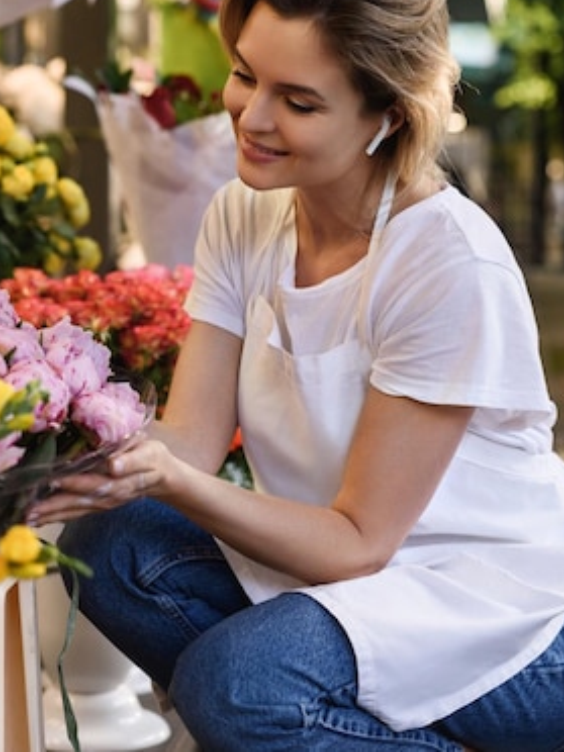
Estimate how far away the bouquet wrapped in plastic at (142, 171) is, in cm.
365.1
